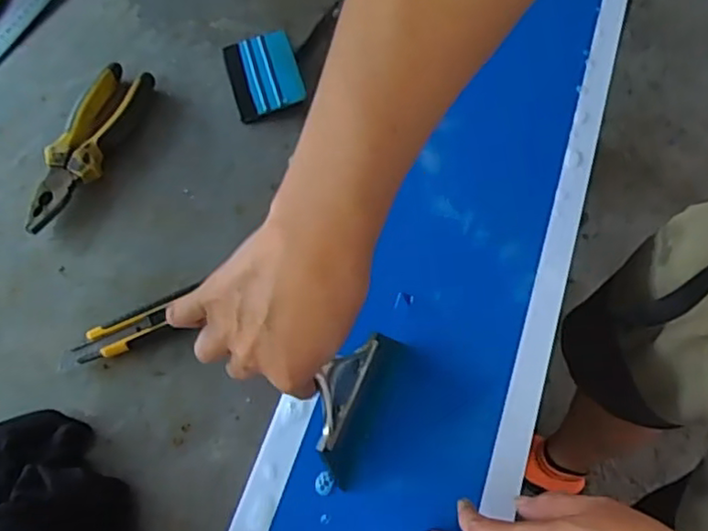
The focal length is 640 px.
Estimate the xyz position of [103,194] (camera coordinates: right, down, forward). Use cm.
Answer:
(-23.3, -6.6, 59.8)

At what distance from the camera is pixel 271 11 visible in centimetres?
70.2

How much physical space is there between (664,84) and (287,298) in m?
1.622

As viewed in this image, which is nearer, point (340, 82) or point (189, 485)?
point (340, 82)

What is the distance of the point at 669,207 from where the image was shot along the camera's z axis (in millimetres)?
1457

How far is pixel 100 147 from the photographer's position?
60.5 cm

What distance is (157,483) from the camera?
495 mm

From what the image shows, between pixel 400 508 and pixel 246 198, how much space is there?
1.014 feet

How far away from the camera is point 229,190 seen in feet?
1.998

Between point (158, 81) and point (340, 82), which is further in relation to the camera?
point (158, 81)

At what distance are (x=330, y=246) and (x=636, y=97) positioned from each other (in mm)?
1549

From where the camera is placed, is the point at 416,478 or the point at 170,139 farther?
the point at 170,139

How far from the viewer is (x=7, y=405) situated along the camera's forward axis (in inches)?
20.35

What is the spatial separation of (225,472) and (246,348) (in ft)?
0.570

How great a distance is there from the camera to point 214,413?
51.9 cm

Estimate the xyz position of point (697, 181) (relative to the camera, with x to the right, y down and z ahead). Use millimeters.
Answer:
(802, -196, 1499)

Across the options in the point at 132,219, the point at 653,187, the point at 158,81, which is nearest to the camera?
the point at 132,219

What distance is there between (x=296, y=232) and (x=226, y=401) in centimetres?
24.5

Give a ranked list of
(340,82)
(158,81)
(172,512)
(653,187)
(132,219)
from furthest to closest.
(653,187)
(158,81)
(132,219)
(172,512)
(340,82)

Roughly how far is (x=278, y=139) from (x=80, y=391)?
292mm

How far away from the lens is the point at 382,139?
11.78 inches

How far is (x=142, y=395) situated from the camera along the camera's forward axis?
1.710ft

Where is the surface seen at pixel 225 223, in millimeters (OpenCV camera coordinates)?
(-120, -39, 598)
